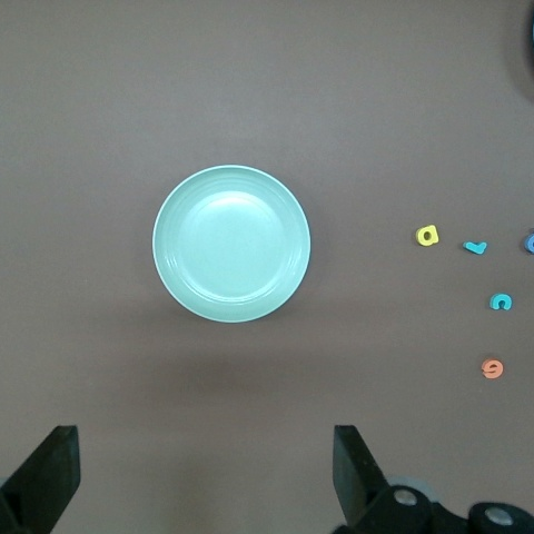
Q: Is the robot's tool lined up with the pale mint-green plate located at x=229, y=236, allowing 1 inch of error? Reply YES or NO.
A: NO
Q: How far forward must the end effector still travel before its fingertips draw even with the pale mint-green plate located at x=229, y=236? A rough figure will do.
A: 40 centimetres
